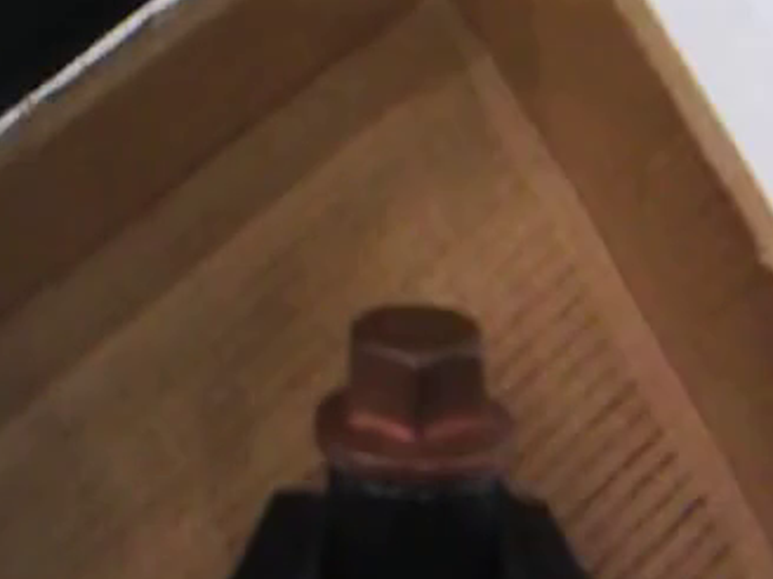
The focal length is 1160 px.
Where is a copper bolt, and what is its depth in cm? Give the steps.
Position in the image: (413, 410)
Edge pixels: (413, 307), (413, 476)
Apparent size = 476 - 307 = 169 px
Physical size ~ 1.5 cm
Distance from the camera = focal length * physical size / apparent size = 1160 * 1.5 / 169 = 10.3 cm
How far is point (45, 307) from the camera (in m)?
0.204
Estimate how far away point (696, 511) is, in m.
0.211
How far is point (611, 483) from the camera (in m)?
0.211
